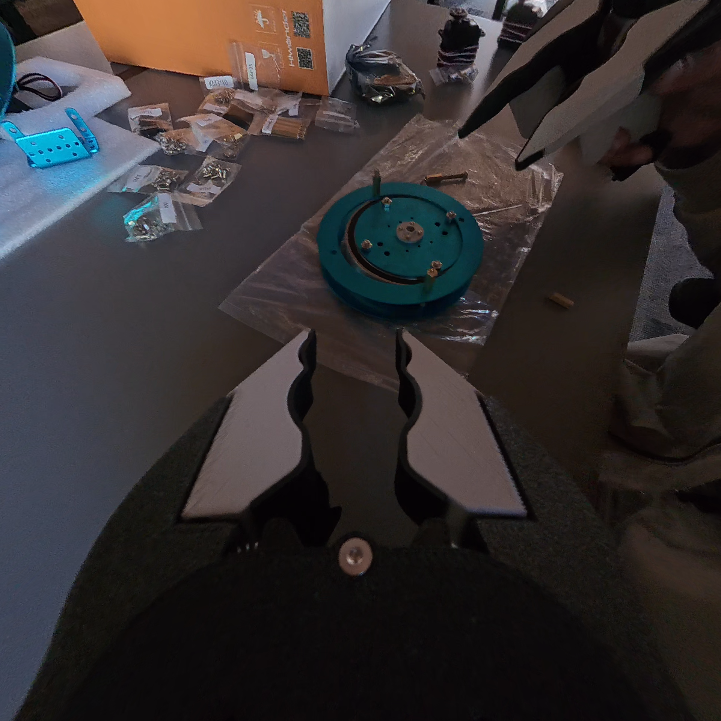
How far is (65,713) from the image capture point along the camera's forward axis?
0.037 m

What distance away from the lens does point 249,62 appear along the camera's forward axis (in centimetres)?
33.2

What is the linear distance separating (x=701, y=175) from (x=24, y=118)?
1.935ft

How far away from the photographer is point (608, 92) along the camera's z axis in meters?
0.161

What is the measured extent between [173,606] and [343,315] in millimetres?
188

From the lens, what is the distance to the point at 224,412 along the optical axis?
86 mm

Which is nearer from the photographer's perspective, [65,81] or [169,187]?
[169,187]

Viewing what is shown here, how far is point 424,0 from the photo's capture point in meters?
2.323

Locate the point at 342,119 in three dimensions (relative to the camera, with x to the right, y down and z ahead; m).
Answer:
(-0.019, -0.257, 0.323)

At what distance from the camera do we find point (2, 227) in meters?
0.241

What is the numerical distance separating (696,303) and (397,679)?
493 millimetres

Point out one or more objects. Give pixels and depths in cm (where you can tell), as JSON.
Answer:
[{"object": "teal round base plate", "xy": [399, 249], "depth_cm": 21.2}, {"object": "clear plastic bag", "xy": [503, 218]}, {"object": "grey table", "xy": [117, 351], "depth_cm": 20.2}]

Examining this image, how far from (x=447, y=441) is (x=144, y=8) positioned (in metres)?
0.520

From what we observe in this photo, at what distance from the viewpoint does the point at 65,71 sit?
0.322 metres

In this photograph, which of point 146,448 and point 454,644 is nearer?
point 454,644

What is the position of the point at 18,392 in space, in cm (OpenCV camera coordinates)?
(-21.1, 2.0, 18.7)

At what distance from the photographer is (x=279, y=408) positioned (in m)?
0.087
